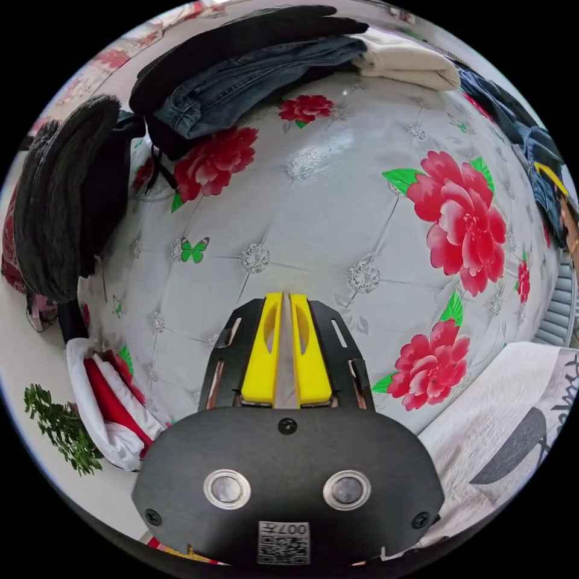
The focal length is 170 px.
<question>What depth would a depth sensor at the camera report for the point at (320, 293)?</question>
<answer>171 millimeters</answer>
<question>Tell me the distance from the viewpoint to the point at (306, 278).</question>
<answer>171 millimeters</answer>
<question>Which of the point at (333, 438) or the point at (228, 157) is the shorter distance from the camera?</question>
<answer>the point at (333, 438)</answer>
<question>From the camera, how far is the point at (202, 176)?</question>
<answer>174 millimeters</answer>
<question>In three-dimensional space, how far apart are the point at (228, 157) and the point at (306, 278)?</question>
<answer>187 millimeters</answer>
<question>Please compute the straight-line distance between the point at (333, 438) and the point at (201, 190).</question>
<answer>260 millimeters</answer>
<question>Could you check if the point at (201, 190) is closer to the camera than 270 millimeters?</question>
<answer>yes</answer>
